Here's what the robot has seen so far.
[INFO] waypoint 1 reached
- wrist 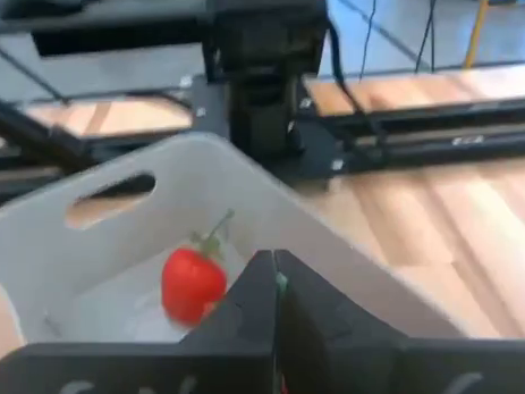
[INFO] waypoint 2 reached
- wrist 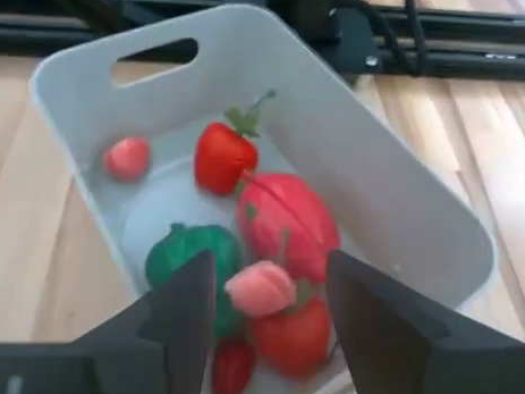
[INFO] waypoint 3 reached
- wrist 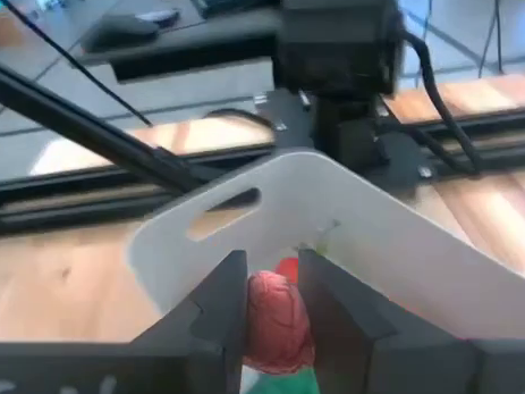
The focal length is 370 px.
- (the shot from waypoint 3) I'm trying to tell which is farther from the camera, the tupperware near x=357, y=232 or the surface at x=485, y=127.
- From the camera's viewpoint, the farther of the tupperware near x=357, y=232 and the surface at x=485, y=127 is the surface at x=485, y=127.
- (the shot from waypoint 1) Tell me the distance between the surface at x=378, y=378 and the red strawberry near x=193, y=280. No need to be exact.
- The real-world distance between the surface at x=378, y=378 and the red strawberry near x=193, y=280 is approximately 17 centimetres.
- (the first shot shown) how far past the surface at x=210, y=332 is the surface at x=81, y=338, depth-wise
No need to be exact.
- The additional distance from the camera to the surface at x=81, y=338, beyond the surface at x=210, y=332, is 15 centimetres.
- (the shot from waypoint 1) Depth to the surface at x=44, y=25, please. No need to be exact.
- The estimated depth of the surface at x=44, y=25 from the camera is 50 centimetres.
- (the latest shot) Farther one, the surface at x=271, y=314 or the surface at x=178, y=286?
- Comparing the surface at x=178, y=286 and the surface at x=271, y=314, the more distant object is the surface at x=178, y=286.
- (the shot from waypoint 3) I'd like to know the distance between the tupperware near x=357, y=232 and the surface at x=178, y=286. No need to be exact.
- Between the tupperware near x=357, y=232 and the surface at x=178, y=286, the distance is 12 centimetres.
